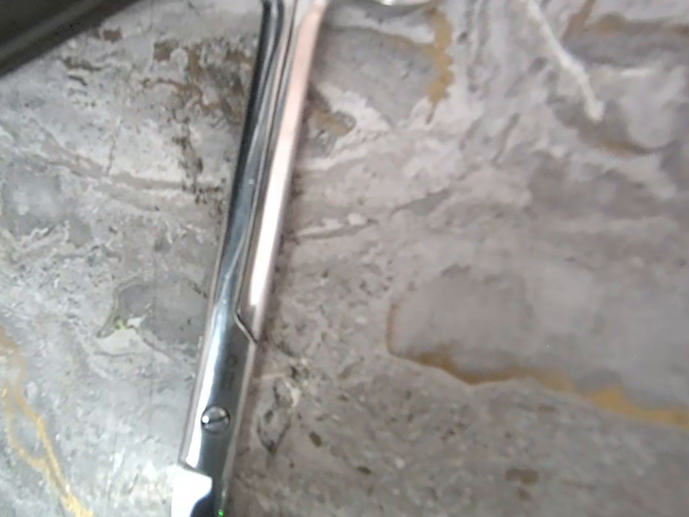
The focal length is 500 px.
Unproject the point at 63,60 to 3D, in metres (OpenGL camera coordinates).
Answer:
(-0.059, 0.040, -0.093)

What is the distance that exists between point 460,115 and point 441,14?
0.016 meters

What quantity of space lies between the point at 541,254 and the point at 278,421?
0.168 ft

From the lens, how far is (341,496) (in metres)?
0.093

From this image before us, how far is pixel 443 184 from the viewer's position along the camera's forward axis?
0.294 feet

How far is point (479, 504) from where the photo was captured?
92 mm

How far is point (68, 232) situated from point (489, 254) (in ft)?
0.265

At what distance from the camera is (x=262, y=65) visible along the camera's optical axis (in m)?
0.088

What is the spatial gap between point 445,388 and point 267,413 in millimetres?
32

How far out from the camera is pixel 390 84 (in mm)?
89

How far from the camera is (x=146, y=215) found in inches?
3.67

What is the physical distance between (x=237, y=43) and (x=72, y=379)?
74 millimetres

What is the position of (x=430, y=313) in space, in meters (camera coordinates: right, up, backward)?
(0.013, -0.009, -0.091)

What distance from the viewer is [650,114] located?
0.087 meters

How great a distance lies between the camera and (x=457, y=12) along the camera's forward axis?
0.289 feet

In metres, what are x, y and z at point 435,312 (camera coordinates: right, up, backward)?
(0.014, -0.009, -0.091)

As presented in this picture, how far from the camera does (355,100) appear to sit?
3.53 inches

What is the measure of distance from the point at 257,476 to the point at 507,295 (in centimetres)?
5.4
